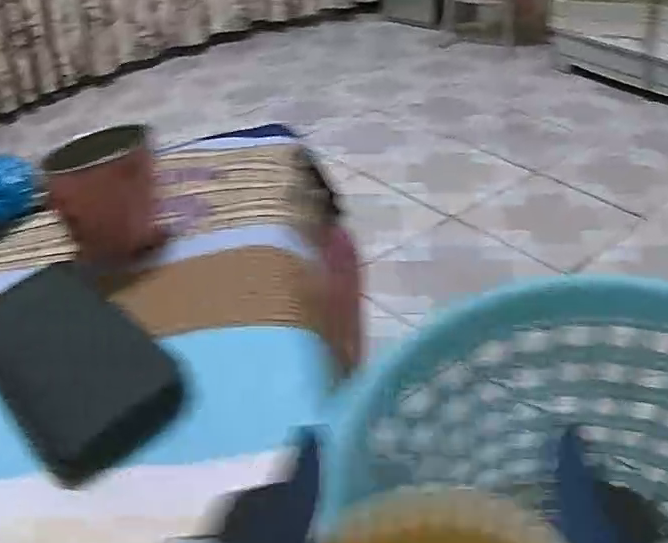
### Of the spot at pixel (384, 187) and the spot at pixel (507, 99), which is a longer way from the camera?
the spot at pixel (507, 99)

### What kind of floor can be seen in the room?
The floor is covered in pale patterned tiles.

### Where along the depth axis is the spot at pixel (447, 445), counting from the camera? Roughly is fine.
approx. 0.3 m

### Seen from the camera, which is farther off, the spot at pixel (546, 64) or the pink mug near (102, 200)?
the spot at pixel (546, 64)

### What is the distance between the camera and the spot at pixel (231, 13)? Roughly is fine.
approx. 2.6 m

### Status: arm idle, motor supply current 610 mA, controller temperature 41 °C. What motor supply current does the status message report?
The reported motor supply current is 610 mA.

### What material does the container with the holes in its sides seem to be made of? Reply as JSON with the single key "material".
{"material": "plastic"}

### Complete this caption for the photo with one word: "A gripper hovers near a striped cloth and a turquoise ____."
Basket

